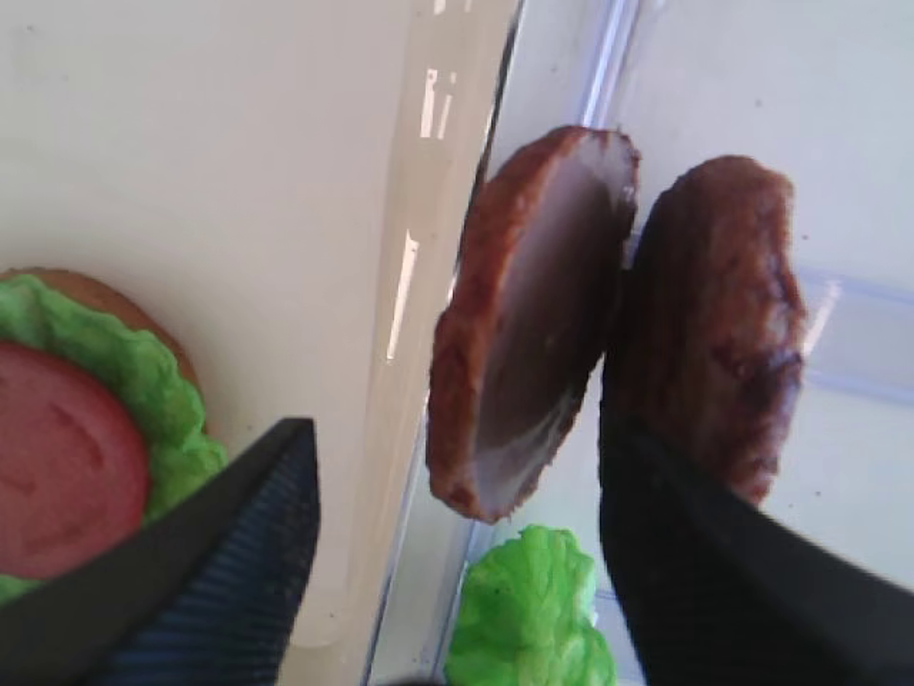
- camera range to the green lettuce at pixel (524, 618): 9.1 inches
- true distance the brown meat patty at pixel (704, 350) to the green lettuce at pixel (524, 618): 5.9 inches
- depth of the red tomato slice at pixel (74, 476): 8.1 inches
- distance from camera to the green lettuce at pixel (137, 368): 7.9 inches
